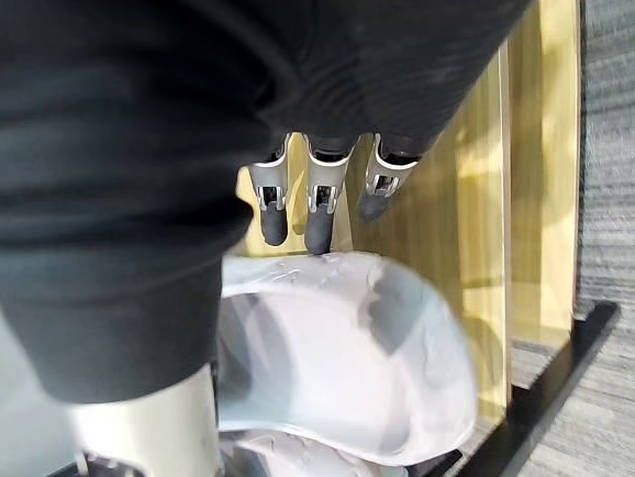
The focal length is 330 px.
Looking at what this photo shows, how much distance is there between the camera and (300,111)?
6.7cm

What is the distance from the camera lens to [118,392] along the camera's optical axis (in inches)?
1.86

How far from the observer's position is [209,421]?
0.061m

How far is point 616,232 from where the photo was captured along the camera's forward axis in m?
0.446

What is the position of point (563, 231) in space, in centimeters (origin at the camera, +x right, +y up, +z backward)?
(28.0, 0.7, -40.1)

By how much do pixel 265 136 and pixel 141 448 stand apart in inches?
2.20

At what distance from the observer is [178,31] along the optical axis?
0.128 feet

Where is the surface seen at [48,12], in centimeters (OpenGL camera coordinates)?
(-2.6, 2.2, -3.1)

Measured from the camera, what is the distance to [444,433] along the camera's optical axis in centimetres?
13.2

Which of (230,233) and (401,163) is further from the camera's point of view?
(401,163)

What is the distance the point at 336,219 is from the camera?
161 mm

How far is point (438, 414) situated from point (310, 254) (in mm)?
84

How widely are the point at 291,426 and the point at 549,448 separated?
66.6cm

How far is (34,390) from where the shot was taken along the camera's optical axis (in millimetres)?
254

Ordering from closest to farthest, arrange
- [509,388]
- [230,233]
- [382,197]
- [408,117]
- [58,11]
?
[58,11]
[230,233]
[408,117]
[382,197]
[509,388]

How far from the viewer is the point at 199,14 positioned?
0.131 feet

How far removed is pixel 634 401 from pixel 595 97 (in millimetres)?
415

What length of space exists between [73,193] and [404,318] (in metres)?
0.114

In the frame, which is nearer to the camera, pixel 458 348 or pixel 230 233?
pixel 230 233

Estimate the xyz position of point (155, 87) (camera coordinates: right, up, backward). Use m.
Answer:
(-0.019, 0.018, -0.039)

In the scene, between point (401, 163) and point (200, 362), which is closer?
point (200, 362)

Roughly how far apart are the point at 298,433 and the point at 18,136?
0.153m

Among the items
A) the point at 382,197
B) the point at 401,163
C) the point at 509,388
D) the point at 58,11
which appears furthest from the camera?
the point at 509,388
